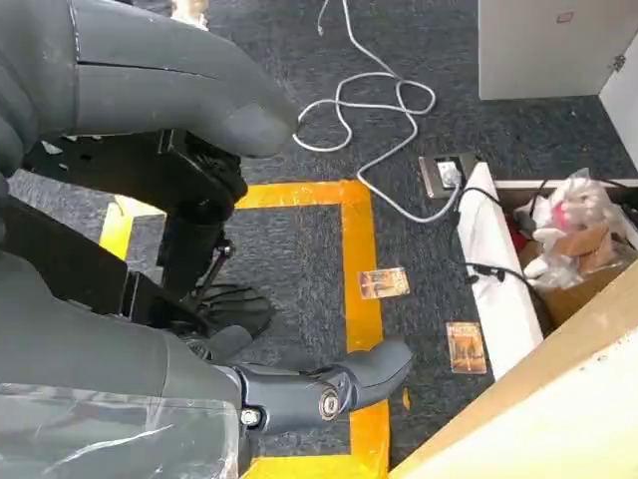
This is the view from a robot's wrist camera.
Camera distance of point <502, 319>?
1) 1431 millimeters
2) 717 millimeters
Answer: 2
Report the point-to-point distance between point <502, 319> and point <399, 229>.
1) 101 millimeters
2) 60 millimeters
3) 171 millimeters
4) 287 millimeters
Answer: 4
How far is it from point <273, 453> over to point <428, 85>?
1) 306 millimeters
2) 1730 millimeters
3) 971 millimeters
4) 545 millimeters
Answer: 3
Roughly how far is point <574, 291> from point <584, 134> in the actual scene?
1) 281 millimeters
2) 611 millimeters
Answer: 2
